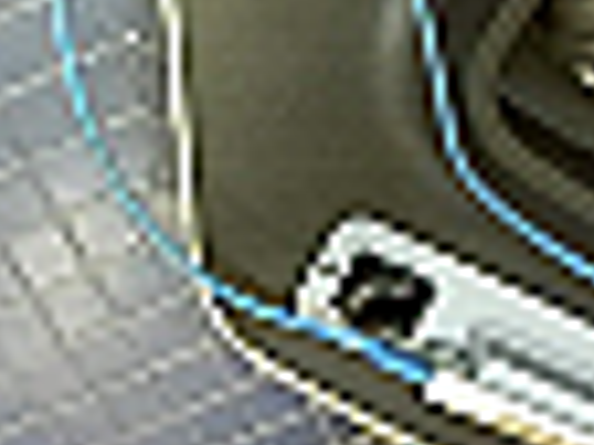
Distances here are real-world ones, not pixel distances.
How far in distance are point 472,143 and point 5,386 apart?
56.1 centimetres

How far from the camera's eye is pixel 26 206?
2.451 feet

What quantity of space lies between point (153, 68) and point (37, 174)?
0.127 meters

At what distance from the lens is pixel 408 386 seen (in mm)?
417

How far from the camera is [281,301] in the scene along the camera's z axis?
0.402 m

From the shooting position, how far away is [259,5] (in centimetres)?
36.0

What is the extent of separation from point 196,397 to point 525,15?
0.569 metres

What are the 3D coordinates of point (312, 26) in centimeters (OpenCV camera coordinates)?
(0.6, -7.6, 36.6)

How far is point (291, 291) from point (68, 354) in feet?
1.492

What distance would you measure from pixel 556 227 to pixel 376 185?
0.264 ft

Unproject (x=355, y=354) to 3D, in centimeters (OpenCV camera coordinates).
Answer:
(2.5, 5.7, 41.0)

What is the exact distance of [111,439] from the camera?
84.7 centimetres

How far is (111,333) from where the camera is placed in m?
0.803

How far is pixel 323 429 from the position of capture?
86.6 cm

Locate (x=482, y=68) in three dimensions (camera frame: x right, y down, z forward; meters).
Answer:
(0.069, -0.058, 0.354)

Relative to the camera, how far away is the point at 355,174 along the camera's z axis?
389 mm

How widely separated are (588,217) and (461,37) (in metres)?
0.089

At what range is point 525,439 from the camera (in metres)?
0.432
